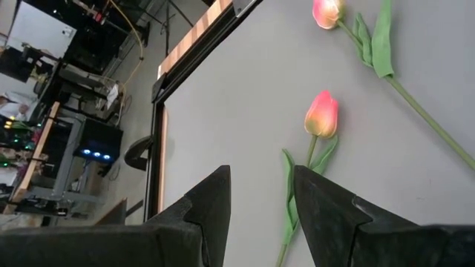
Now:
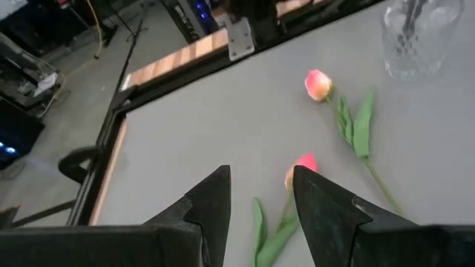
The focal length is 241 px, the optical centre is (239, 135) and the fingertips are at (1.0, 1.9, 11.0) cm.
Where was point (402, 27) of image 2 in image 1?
out of view
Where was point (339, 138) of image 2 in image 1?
[359, 63]
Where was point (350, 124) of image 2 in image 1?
[368, 43]
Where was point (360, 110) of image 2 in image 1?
[376, 24]
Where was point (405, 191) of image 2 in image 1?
[441, 101]
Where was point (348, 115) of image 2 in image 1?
[365, 34]
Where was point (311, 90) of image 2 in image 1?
[320, 20]
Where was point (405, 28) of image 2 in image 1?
out of view
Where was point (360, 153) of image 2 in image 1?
[382, 74]
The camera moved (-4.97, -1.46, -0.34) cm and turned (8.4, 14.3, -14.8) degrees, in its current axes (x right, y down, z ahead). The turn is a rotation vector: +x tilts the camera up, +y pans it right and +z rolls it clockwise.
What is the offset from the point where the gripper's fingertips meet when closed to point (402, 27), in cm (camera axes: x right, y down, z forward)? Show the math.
Same point in image 1: out of view, so can't triangulate
Depth by eye ≈ 26.1 cm
Right of the camera ≈ 17.9 cm
Down from the camera ≈ -11.9 cm
From the fingertips = (right, down, depth) − fingertips = (17.9, -11.9, 26.1) − (1.0, 1.9, 11.0) = (16.9, -13.8, 15.1) cm
Between the fingers? no
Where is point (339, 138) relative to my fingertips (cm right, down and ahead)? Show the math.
Same point in image 1: (359, 63)
Lens distortion: small
Without the rotation = (359, 63) rotated by (-8.4, -14.3, 14.8) degrees = (298, 126)
Disparity in x = 298 − 339 = -41 px
Pixels from centre = 298 − 239 = 59 px
Depth = (focal length × move right − pixels from centre × move ahead) ÷ disparity = (241 × (-4.97) − 59 × (-0.34)) ÷ (-41) = (-1197.77 − (-20.06)) ÷ (-41) = -1177.71 ÷ (-41) = 28.7 cm
Right of the camera = (x − centre x) × depth ÷ focal length = (339 − 239) × 28.7 ÷ 241 = 11.9 cm
Down from the camera = (y − centre y) × depth ÷ focal length = (138 − 135) × 28.7 ÷ 241 = 0.4 cm
From the fingertips = (right, down, depth) − fingertips = (11.9, 0.4, 28.7) − (1.0, 1.9, 11.0) = (10.9, -1.5, 17.7) cm
Between the fingers? no
